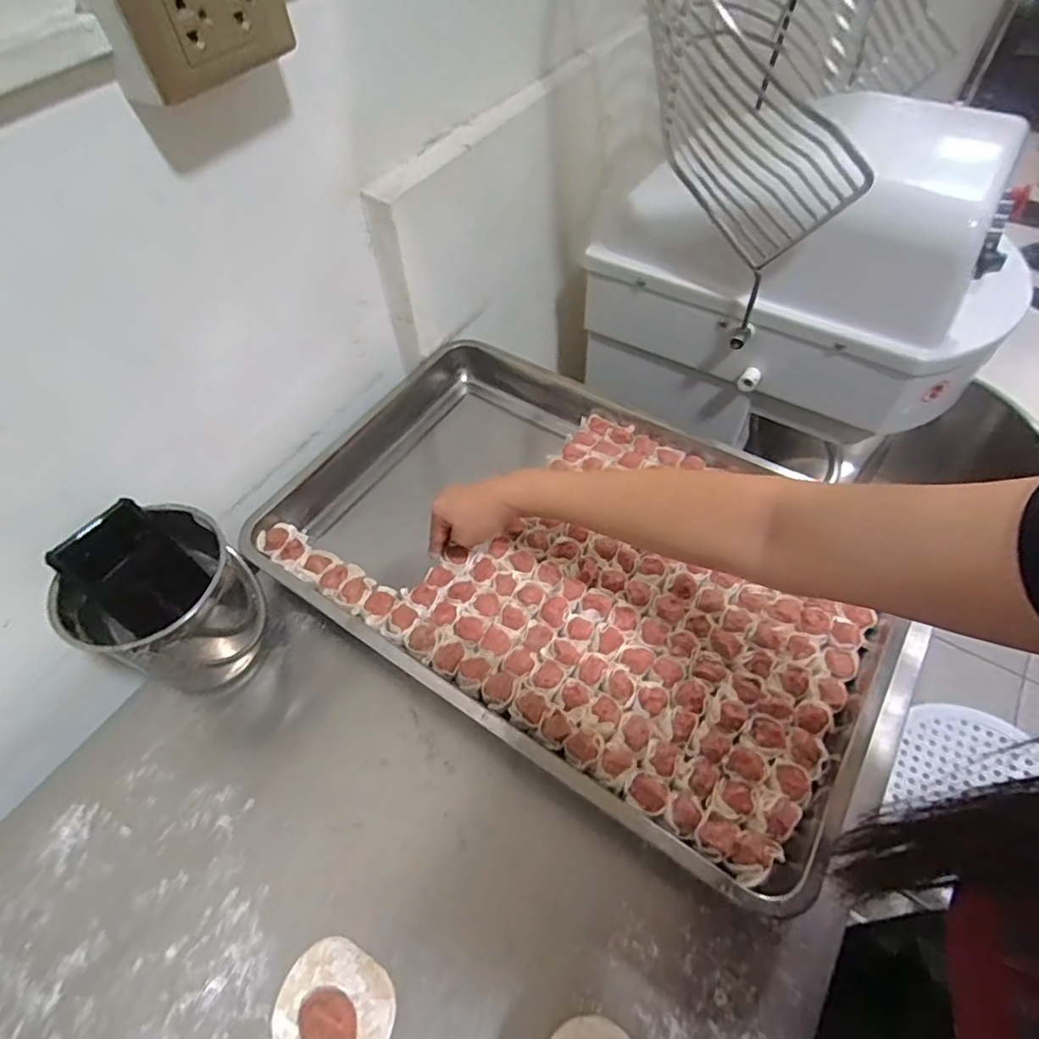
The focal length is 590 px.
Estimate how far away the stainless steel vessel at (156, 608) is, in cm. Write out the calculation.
Endpoints: (46, 605), (267, 605)
True span ≈ 20.2 cm
Span in pixels = 267 − 46 = 221 px
Distance from the camera = focal length × true span / span in pixels = 590 × 20.2 / 221 = 53.9 cm
